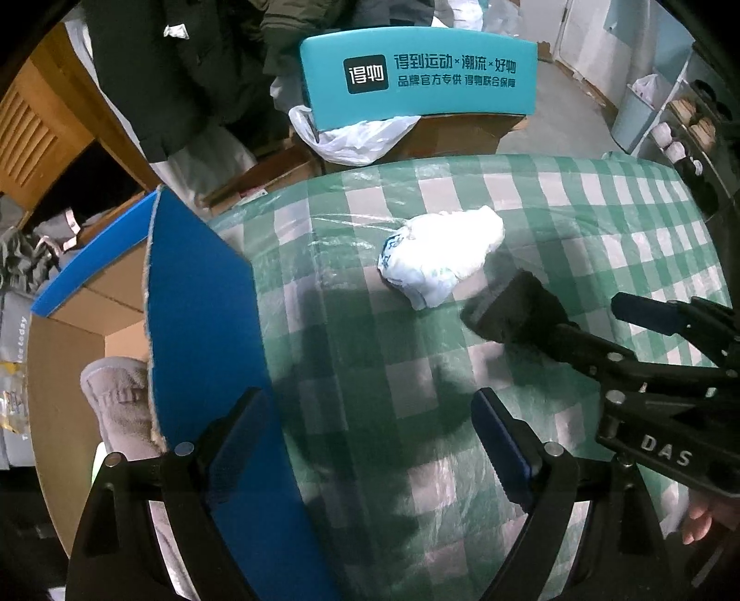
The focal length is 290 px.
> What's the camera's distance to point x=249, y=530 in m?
0.089
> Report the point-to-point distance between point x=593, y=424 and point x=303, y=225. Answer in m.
0.285
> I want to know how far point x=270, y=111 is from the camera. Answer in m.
0.539
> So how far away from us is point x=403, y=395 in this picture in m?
0.174
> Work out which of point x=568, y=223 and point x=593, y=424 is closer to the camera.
point x=593, y=424
